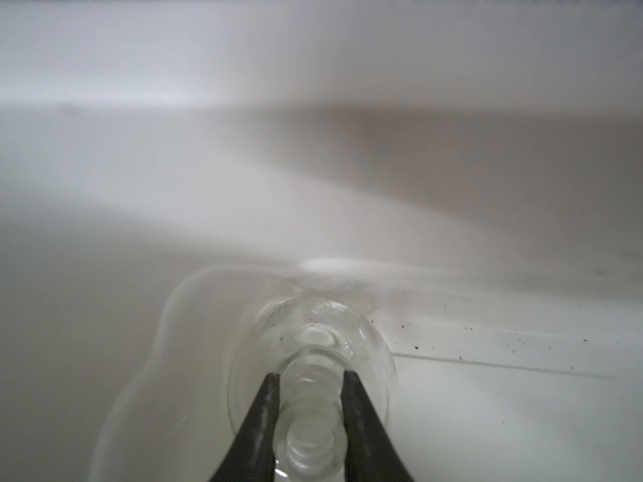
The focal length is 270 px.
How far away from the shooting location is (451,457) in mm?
163

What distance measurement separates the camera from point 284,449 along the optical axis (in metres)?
0.080

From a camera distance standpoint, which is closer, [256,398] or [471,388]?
[256,398]

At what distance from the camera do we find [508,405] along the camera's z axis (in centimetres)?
16.8

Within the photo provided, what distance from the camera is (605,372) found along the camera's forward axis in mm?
171

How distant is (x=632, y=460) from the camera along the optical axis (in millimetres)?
162

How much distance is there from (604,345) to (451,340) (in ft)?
0.300

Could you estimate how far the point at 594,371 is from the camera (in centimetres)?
17.1

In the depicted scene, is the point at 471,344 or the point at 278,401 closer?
the point at 278,401

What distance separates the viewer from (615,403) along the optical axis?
0.549ft

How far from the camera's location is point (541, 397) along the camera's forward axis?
169mm

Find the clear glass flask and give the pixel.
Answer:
[318, 329]

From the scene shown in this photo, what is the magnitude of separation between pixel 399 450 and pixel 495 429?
5.7 cm

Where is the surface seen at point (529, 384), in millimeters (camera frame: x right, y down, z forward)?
(125, 82, 170)

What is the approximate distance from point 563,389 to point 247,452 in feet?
0.648

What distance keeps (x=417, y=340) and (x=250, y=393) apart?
10.7 centimetres

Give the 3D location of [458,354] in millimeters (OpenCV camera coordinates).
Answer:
(86, 66, 174)
